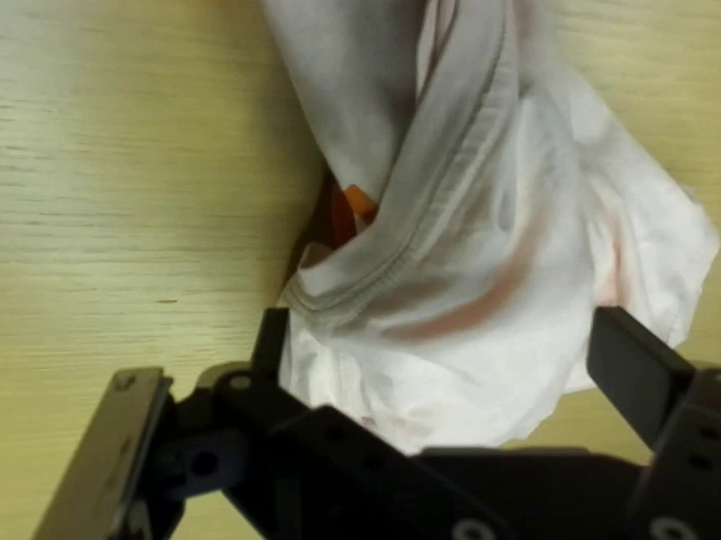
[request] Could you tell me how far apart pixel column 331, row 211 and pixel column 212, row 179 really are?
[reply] ~5.3 centimetres
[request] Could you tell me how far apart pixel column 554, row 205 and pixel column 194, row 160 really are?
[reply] ~13.6 centimetres
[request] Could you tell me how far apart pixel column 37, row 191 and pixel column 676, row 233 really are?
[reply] ~26.3 centimetres
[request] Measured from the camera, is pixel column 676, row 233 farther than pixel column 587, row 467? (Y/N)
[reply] Y
